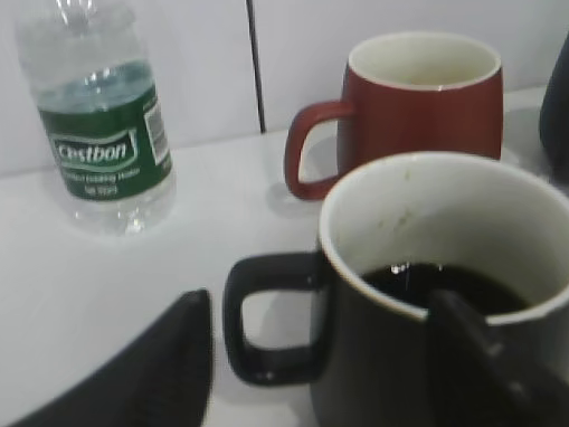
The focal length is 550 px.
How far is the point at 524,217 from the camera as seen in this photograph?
0.590 feet

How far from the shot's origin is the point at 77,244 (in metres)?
0.311

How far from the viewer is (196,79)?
0.369 metres

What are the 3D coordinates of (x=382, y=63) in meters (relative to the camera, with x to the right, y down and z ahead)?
(0.056, -0.086, 0.309)

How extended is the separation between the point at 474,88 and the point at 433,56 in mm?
64

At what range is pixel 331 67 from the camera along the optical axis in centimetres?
39.0

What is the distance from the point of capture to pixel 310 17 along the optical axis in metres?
0.364

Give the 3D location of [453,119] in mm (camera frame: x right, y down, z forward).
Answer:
(80, -45, 257)

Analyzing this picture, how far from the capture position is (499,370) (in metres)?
0.085

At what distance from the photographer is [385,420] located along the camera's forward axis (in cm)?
16.1

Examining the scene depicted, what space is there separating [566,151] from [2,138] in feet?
1.101

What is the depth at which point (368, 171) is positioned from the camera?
0.644 ft

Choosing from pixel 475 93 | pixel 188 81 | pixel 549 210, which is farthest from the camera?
pixel 188 81

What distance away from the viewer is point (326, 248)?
16.3cm

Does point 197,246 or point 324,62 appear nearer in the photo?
point 197,246

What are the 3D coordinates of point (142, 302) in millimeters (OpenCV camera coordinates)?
(-68, 42, 271)

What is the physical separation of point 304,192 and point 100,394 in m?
0.225

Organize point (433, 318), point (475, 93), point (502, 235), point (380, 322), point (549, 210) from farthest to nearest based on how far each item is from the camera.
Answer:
point (475, 93) > point (502, 235) > point (549, 210) > point (380, 322) > point (433, 318)

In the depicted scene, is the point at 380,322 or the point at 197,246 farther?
the point at 197,246

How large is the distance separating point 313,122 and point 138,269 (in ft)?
0.388

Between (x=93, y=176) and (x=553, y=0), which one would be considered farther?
(x=553, y=0)

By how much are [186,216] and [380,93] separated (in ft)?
0.446
